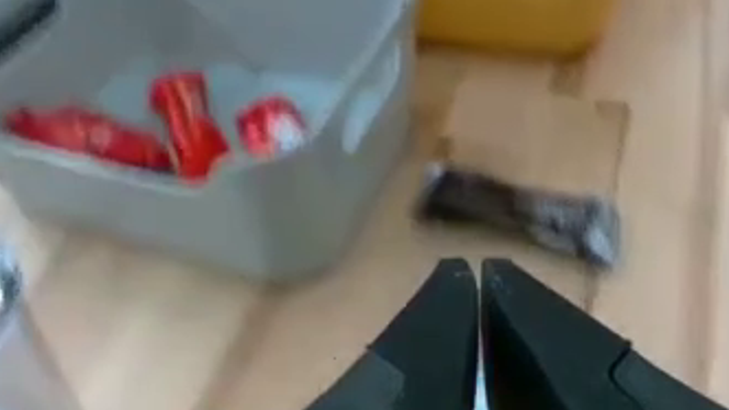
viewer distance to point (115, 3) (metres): 0.39
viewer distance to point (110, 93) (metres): 0.40
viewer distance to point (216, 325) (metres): 0.29
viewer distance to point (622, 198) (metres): 0.31
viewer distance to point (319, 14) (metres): 0.35
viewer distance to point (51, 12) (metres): 0.36
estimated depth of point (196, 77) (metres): 0.37
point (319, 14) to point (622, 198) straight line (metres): 0.17
